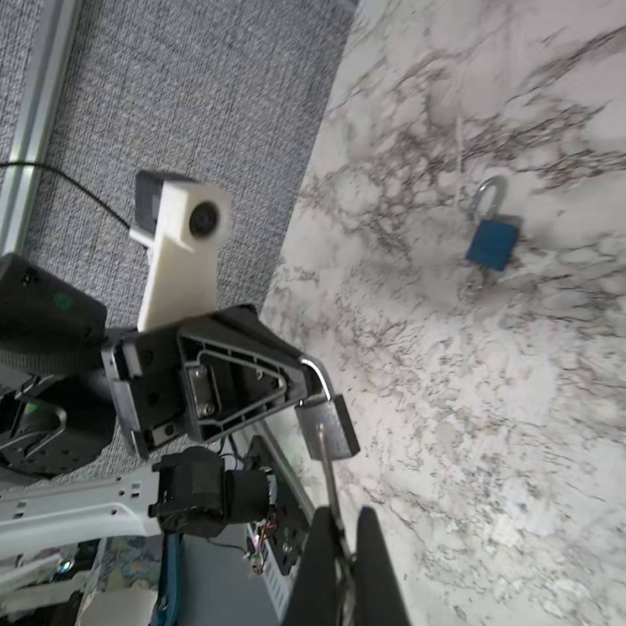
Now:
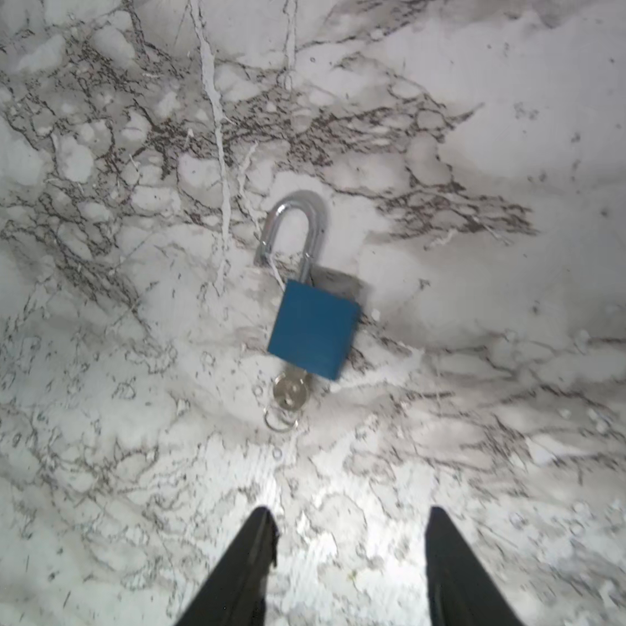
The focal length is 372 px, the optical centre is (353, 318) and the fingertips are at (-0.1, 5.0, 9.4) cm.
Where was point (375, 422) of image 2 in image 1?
[521, 297]
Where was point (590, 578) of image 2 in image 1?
out of view
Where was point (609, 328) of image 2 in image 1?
out of view
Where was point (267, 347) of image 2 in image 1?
[465, 259]
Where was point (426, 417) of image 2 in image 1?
[552, 291]
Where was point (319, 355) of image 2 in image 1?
[491, 258]
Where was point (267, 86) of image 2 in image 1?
[487, 126]
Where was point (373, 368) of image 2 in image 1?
[523, 266]
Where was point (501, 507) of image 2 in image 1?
[596, 344]
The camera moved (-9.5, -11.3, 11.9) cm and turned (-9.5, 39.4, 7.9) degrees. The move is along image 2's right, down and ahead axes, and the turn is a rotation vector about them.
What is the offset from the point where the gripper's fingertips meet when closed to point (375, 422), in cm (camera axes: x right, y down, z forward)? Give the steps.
Same point in image 1: (521, 297)
Lens distortion: small
Without the rotation = (521, 297) rotated by (9.5, -39.4, -7.9) degrees = (245, 230)
Disparity in y = 230 - 422 = -192 px
Pixels from centre = 230 - 318 = -88 px
Depth = (focal length * move down - pixels from centre * move ahead) / disparity = (372 * (-11.3) - (-88) * 11.9) / (-192) = (-4203.6 - (-1047.2)) / (-192) = -3156.4 / (-192) = 16.4 cm
Right of the camera: about 1.0 cm
Down from the camera: about 4.3 cm
Offset = (right, down, depth) - fingertips = (1.0, 4.3, 16.4) - (-0.1, 5.0, 9.4) = (1.1, -0.7, 7.0) cm
Between the fingers? no
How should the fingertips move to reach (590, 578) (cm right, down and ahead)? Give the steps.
Same point in image 1: out of view, so can't triangulate
Estimated depth: about 14.9 cm
Right of the camera: about 9.6 cm
Down from the camera: about 9.8 cm
Offset = (right, down, depth) - fingertips = (9.6, 9.8, 14.9) - (-0.1, 5.0, 9.4) = (9.7, 4.8, 5.5) cm
Between the fingers? no
